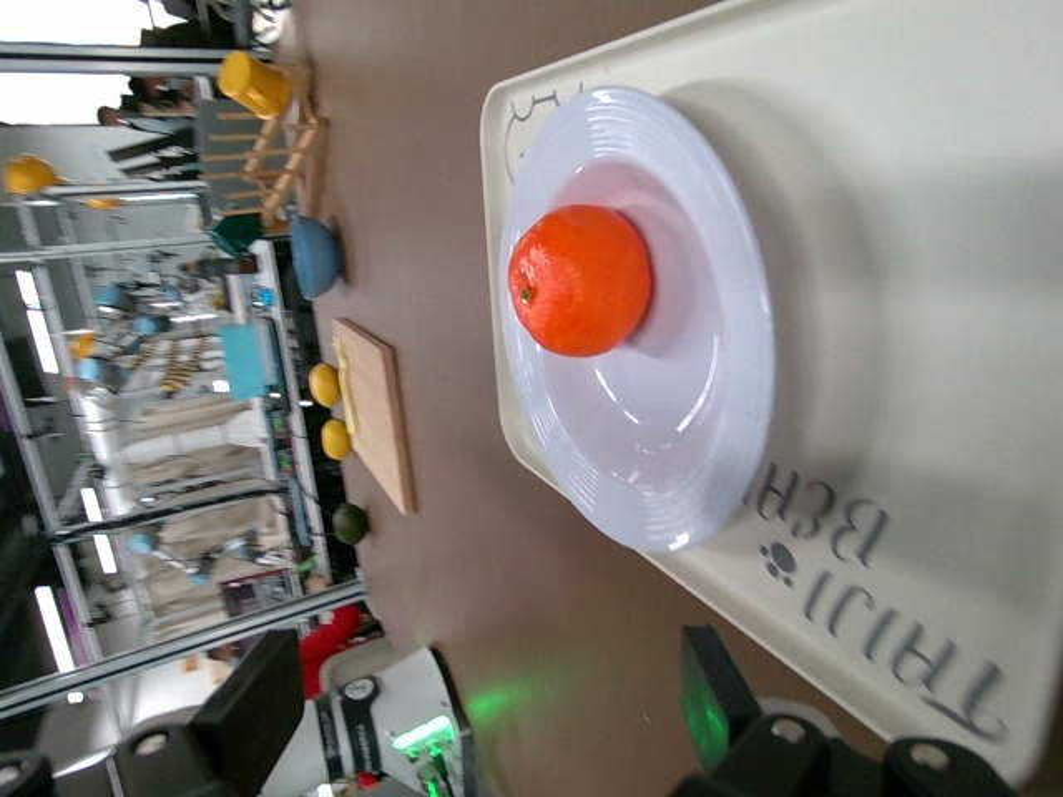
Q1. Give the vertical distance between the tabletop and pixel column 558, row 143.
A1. Its height is 25 millimetres.

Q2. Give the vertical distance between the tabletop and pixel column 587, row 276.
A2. Its height is 47 millimetres.

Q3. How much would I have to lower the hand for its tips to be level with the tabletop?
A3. I'd estimate 157 millimetres.

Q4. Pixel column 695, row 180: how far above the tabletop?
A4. It's 30 millimetres up.

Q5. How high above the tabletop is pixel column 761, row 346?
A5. Its height is 25 millimetres.

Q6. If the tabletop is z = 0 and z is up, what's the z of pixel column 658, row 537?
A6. Its height is 22 millimetres.

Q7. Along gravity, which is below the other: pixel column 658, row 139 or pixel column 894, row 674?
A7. It's pixel column 894, row 674.

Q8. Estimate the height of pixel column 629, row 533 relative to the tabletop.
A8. Its height is 23 millimetres.

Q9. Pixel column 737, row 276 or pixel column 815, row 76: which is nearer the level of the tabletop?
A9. It's pixel column 815, row 76.

